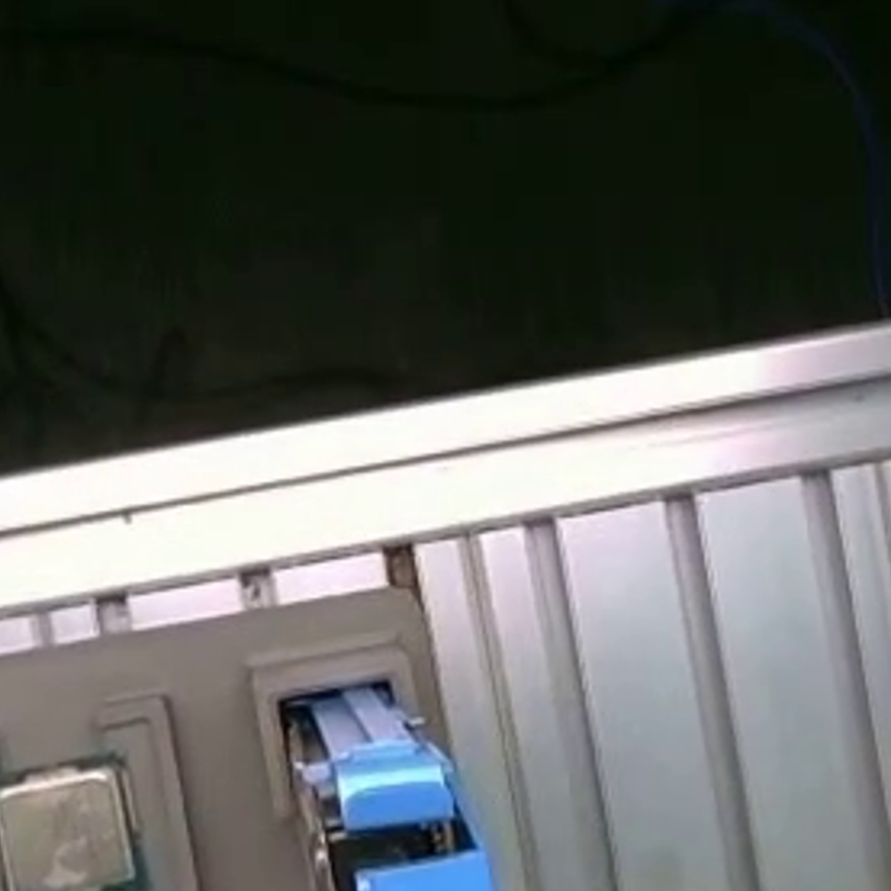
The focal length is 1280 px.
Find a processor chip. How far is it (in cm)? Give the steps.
Position in the image: (62, 818)
Edges: (1, 847), (130, 823)
Apparent span = √((130 − 1)² + (847 − 823)²) = 131 px
Real span ≈ 3.4 cm
Distance from the camera = focal length × real span / apparent span = 1280 × 3.4 / 131 = 33.2 cm
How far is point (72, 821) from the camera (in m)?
0.327
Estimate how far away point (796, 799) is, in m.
0.357
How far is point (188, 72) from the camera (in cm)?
116.3
